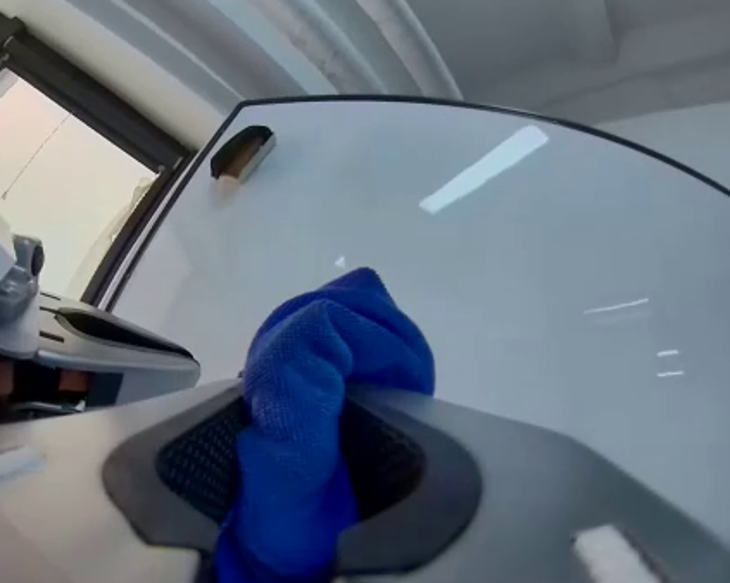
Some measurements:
Point (69,138) lies at roughly 40.8 cm from the camera.
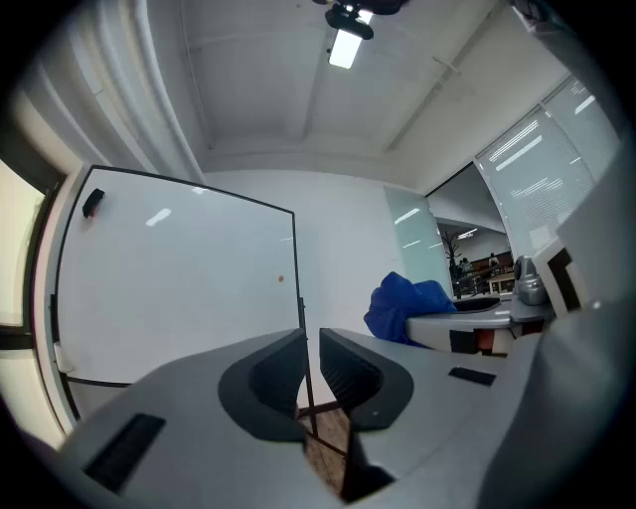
Point (260,264) lies at roughly 78.3 cm from the camera.
